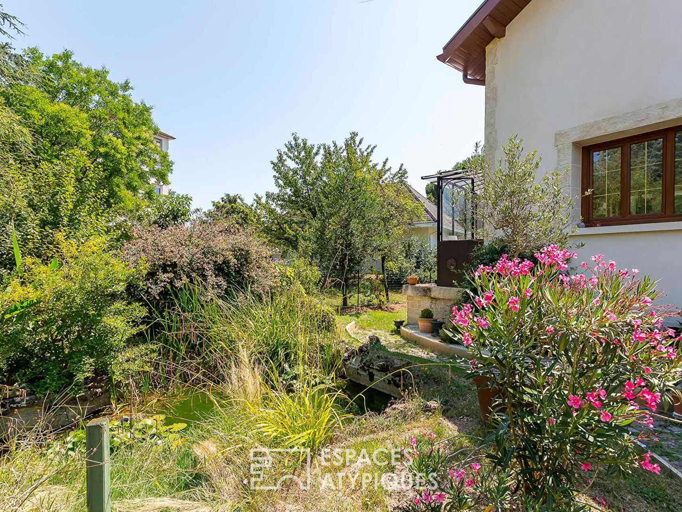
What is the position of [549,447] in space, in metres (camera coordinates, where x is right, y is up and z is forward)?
(1.00, -0.91, 1.56)

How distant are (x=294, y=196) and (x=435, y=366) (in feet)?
30.2

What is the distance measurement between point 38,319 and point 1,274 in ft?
5.27

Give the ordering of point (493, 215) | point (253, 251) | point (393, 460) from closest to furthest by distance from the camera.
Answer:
point (393, 460)
point (493, 215)
point (253, 251)

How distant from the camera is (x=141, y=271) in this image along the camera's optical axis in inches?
176

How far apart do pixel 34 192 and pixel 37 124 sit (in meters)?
14.1

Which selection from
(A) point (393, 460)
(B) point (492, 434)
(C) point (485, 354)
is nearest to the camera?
(B) point (492, 434)

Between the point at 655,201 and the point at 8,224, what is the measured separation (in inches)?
337

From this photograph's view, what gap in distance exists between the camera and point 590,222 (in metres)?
4.76

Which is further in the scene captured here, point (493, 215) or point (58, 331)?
point (493, 215)

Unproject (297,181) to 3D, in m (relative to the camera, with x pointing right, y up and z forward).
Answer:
(-1.61, 2.78, 12.28)

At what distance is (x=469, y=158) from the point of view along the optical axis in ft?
16.2

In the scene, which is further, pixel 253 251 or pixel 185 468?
pixel 253 251

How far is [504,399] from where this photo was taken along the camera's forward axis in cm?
170

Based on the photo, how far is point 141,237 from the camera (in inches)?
220

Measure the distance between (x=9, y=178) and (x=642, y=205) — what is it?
9130mm

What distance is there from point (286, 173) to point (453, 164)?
7.62 m

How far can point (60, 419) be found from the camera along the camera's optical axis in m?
3.47

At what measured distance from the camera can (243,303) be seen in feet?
15.3

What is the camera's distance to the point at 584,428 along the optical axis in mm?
1449

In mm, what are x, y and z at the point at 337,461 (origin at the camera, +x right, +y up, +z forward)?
(-24, -1485, 2377)

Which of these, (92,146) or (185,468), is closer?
(185,468)

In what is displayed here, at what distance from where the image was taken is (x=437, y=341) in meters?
5.54
